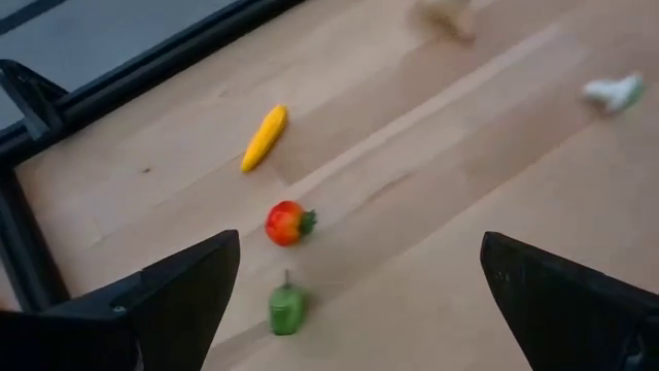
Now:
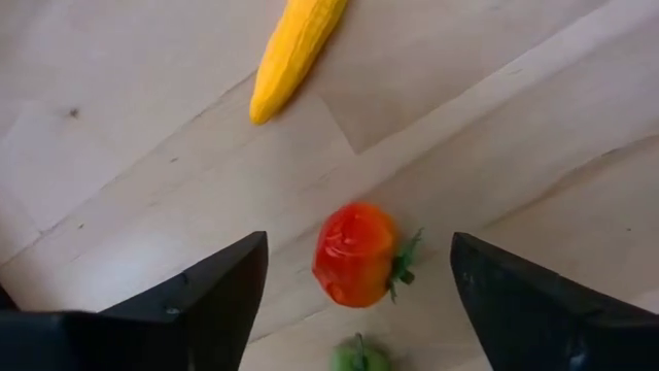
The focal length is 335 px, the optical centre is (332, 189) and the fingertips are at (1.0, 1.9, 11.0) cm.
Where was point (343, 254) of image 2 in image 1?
[280, 215]
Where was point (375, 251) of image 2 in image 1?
[293, 215]
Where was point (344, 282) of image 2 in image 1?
[280, 228]
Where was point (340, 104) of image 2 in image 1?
[279, 166]
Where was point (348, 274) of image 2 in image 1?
[282, 224]
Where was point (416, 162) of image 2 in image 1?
[312, 190]
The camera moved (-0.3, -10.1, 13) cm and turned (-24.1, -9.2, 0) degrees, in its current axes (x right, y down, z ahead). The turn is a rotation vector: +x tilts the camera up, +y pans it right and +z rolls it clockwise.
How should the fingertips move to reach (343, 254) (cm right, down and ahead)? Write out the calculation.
Same point in image 1: (280, 215)
Lens distortion: small
Corrected for the turn = (280, 215) rotated by (24.1, 9.2, 0) degrees = (334, 70)
Disparity in y = 70 − 254 = -184 px
Pixels from centre = 70 − 189 = -119 px
Depth = (focal length × move down − pixels from centre × move ahead) ÷ disparity = (335 × (-10.1) − (-119) × 13) ÷ (-184) = (-3383.5 − (-1547)) ÷ (-184) = -1836.5 ÷ (-184) = 10.0 cm
Right of the camera = (x − centre x) × depth ÷ focal length = (343 − 332) × 10.0 ÷ 335 = 0.3 cm
Down from the camera = (y − centre y) × depth ÷ focal length = (254 − 189) × 10.0 ÷ 335 = 1.9 cm
Offset = (right, down, depth) − fingertips = (0.3, 1.9, 10.0) − (1.0, 1.9, 11.0) = (-0.7, 0.0, -1.0) cm
Between the fingers? yes
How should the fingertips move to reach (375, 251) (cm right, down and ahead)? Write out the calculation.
Same point in image 1: (293, 215)
Lens distortion: small
Corrected for the turn = (293, 215) rotated by (24.1, 9.2, 0) degrees = (347, 69)
Disparity in y = 69 − 251 = -182 px
Pixels from centre = 69 − 189 = -120 px
Depth = (focal length × move down − pixels from centre × move ahead) ÷ disparity = (335 × (-10.1) − (-120) × 13) ÷ (-182) = (-3383.5 − (-1560)) ÷ (-182) = -1823.5 ÷ (-182) = 10.0 cm
Right of the camera = (x − centre x) × depth ÷ focal length = (375 − 332) × 10.0 ÷ 335 = 1.3 cm
Down from the camera = (y − centre y) × depth ÷ focal length = (251 − 189) × 10.0 ÷ 335 = 1.9 cm
Offset = (right, down, depth) − fingertips = (1.3, 1.9, 10.0) − (1.0, 1.9, 11.0) = (0.3, 0.0, -1.0) cm
Between the fingers? yes
